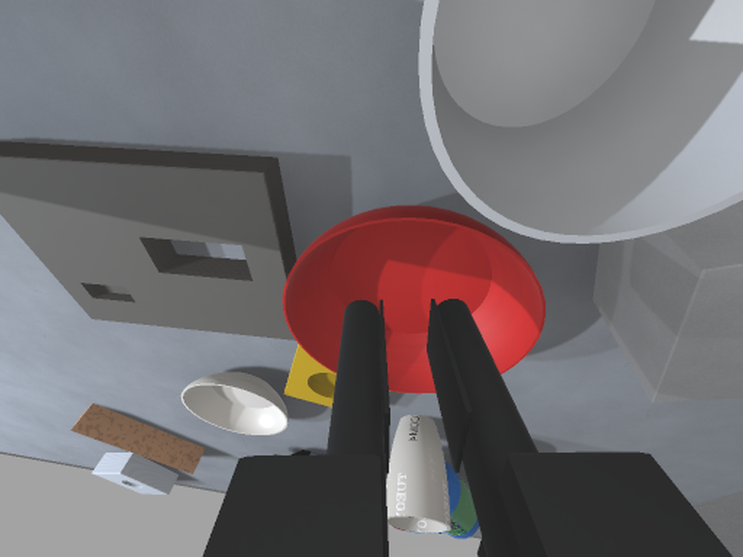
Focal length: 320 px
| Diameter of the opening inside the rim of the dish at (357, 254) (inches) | 5 inches |
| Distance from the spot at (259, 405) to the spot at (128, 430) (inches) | 8 inches |
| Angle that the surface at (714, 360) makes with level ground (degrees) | 0° |
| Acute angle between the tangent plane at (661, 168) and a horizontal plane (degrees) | 90° |
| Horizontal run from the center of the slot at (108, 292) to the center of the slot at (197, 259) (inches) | 3 inches |
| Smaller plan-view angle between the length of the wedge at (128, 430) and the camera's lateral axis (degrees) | 46° |
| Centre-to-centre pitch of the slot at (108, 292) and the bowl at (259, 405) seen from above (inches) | 5 inches |
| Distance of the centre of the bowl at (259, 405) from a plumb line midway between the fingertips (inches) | 9 inches |
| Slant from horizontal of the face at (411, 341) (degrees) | 48° |
